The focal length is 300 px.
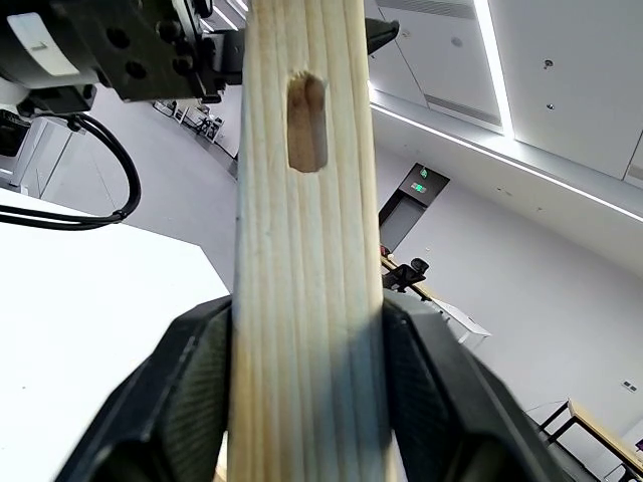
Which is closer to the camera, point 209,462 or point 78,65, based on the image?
point 209,462

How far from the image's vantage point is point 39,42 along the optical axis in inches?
5.40

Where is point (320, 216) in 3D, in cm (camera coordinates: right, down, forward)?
(0.1, -1.3, 8.5)

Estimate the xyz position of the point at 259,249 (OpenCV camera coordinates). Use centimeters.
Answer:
(-1.6, -0.3, 8.3)

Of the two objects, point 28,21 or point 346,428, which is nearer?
point 346,428

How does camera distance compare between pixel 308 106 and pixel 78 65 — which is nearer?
pixel 308 106

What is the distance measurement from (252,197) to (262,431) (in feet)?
0.20

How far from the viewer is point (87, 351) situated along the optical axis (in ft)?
1.40

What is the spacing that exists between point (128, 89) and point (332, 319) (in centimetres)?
14.6

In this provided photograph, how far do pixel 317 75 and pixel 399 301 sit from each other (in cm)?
7.1

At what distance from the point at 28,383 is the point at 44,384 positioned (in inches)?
0.62

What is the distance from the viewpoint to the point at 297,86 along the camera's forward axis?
9.4 centimetres

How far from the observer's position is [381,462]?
2.90 inches

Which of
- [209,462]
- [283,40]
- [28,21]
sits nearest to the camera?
[209,462]

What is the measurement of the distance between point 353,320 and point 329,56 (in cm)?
8.0

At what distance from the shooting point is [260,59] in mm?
93

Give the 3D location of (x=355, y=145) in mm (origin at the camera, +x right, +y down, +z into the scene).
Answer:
(11, -34, 89)

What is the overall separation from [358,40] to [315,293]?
3.13 inches

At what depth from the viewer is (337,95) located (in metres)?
0.09

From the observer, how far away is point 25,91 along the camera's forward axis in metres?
0.16

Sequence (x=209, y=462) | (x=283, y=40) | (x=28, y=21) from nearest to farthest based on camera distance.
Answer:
1. (x=209, y=462)
2. (x=283, y=40)
3. (x=28, y=21)

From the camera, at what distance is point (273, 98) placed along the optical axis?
0.299ft

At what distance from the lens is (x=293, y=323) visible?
80 millimetres
